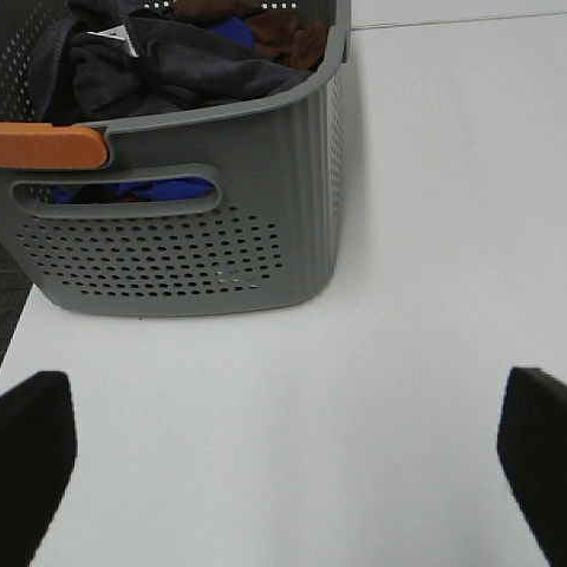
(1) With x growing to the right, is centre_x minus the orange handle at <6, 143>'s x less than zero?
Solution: no
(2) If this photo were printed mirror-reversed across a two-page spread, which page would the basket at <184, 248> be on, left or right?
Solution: right
